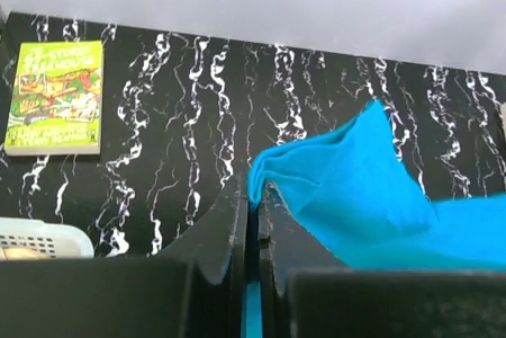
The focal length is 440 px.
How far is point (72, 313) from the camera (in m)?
0.031
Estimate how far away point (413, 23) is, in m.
0.849
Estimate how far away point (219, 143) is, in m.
0.741
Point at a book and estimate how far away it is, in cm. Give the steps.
Position in the image: (54, 114)
Endpoints: (12, 98), (100, 98)
Size in pixels = 100 − 12 = 88 px
Actual size ≈ 12.8 cm
Depth = focal length × actual size / size in pixels = 440 × 12.8 / 88 = 64.0 cm
